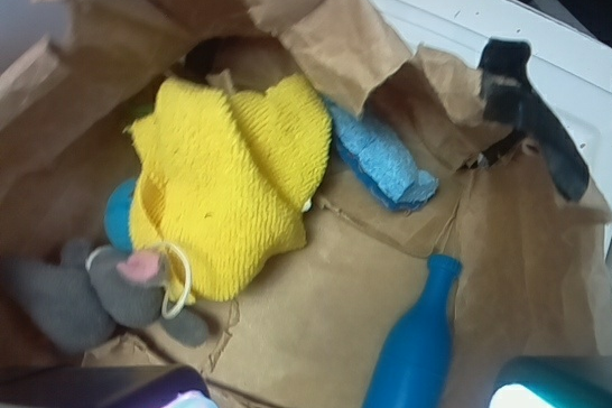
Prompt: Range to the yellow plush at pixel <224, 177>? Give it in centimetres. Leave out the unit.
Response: 14.0

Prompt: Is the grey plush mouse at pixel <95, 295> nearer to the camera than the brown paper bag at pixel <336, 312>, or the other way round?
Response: grey plush mouse

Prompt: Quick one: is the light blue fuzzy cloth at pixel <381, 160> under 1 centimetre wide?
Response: no

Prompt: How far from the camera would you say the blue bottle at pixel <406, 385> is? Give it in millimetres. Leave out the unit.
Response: 164

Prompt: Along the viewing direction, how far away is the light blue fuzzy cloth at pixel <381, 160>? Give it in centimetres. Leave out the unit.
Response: 16.9

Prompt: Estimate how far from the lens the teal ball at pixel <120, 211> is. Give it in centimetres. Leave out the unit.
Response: 15.5

